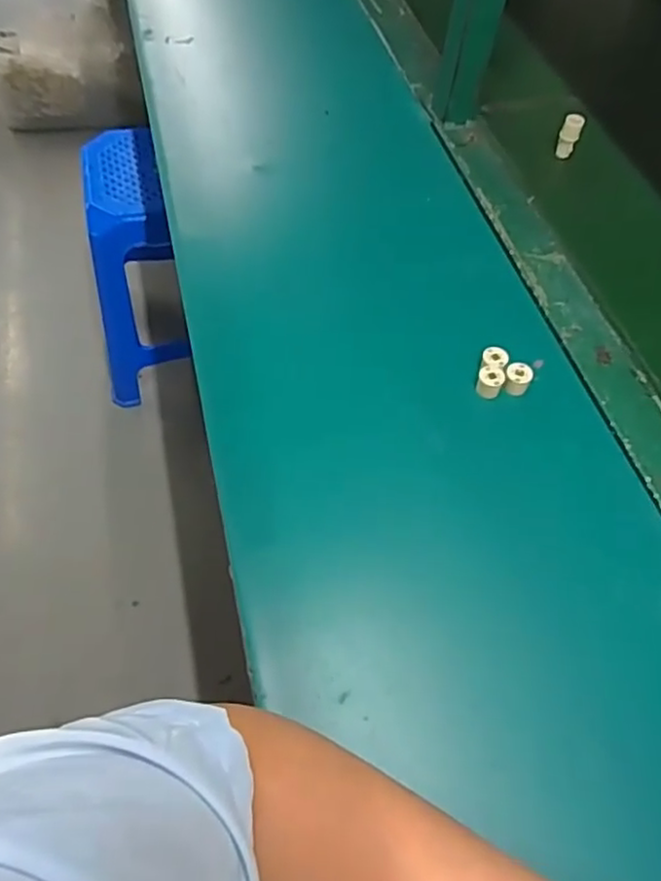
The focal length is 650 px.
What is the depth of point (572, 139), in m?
0.689
